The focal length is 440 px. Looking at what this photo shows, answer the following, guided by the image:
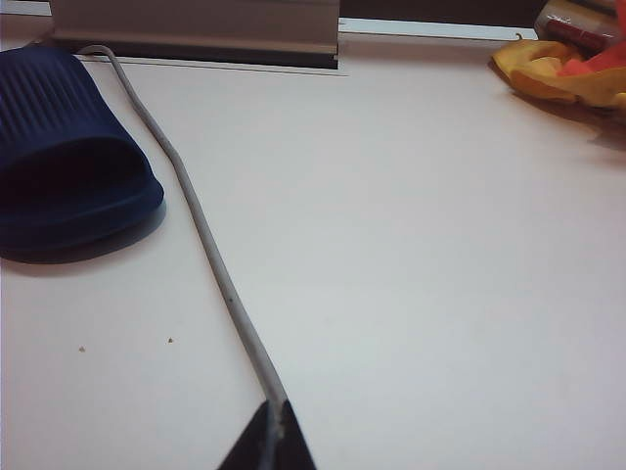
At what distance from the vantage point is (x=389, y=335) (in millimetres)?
239

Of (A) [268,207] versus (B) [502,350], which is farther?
(A) [268,207]

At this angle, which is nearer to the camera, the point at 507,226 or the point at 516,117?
the point at 507,226

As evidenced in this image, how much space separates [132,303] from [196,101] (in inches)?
10.23

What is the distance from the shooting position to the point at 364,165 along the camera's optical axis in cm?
36.7

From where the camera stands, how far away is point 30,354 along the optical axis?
0.219m

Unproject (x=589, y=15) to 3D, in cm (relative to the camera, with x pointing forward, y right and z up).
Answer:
(46.7, 28.5, 22.9)

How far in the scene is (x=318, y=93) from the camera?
47.3cm

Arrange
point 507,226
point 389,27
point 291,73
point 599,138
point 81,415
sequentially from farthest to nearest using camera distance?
point 389,27 > point 291,73 > point 599,138 > point 507,226 > point 81,415

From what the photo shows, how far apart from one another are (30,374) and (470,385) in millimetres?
211

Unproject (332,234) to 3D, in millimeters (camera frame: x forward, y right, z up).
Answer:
(299, 9, -1)

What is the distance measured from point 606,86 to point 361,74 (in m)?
0.246

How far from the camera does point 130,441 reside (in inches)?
7.49

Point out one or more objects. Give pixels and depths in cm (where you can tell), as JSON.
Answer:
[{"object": "grey cable", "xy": [200, 224]}, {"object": "ribbed slipper", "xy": [68, 166], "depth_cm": 29.2}]

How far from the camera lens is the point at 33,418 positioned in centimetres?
19.5

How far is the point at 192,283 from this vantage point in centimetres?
26.0

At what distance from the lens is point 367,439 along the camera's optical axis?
0.196 meters

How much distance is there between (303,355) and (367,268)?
7.4 centimetres
